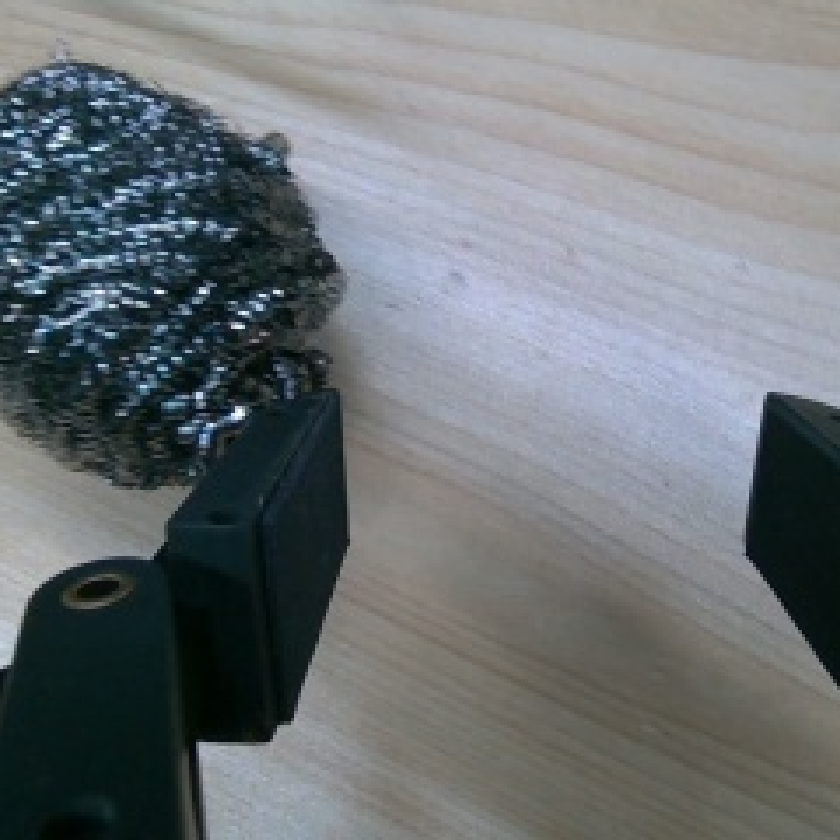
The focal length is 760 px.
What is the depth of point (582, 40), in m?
0.163
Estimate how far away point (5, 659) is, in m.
0.127
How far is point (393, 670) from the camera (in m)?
0.126
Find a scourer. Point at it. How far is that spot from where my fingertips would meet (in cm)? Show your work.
Where the fingertips would meet: pixel (545, 463), depth ≈ 11.2 cm
Scourer: pixel (127, 267), depth ≈ 9.5 cm
Ahead = object depth − fingertip depth = 9.5 − 11.2 = -1.7 cm
Right of the fingertips ≈ -5.3 cm
Down from the fingertips ≈ -2.5 cm
Straight-line distance = √(ahead² + right² + down²) = √((-1.7)² + (-5.3)² + (-2.5)²) = 6.1 cm
